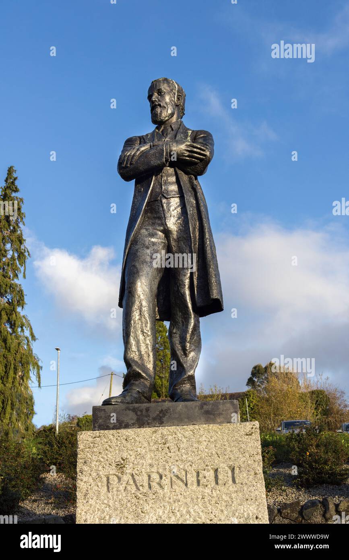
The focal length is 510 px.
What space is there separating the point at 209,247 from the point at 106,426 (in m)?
1.80

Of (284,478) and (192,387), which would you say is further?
(284,478)

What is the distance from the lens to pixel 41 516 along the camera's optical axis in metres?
9.81

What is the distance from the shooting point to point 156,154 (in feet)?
14.8

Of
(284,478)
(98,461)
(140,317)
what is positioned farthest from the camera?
(284,478)

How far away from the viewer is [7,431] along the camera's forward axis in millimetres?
21750

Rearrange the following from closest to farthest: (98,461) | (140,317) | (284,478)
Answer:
(98,461) < (140,317) < (284,478)

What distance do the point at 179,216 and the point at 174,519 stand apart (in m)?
2.46

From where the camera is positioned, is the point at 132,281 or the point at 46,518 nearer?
the point at 132,281

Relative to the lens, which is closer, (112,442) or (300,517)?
(112,442)

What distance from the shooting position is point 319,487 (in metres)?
11.1

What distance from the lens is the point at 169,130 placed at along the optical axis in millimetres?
4938

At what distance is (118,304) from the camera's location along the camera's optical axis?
4.47m

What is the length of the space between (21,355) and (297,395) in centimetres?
1539

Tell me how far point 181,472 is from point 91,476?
618 millimetres

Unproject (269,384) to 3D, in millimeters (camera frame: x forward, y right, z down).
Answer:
(30562, 5737, 6284)

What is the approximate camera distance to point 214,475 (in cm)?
342

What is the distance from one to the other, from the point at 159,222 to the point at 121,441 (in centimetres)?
193

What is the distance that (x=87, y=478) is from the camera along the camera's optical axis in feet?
11.3

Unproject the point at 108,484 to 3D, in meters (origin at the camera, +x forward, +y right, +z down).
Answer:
(3.43, -0.45, 1.38)

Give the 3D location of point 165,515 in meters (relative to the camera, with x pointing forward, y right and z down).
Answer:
(3.34, -0.06, 1.56)

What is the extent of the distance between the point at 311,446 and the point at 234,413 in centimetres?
910

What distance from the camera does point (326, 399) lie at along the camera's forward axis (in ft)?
116
